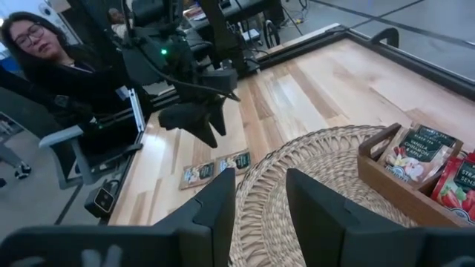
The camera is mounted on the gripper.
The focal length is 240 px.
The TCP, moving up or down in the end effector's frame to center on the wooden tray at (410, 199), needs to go 11.3 centimetres down.
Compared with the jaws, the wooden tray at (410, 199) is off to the right.
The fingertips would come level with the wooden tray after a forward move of 14.0 centimetres.
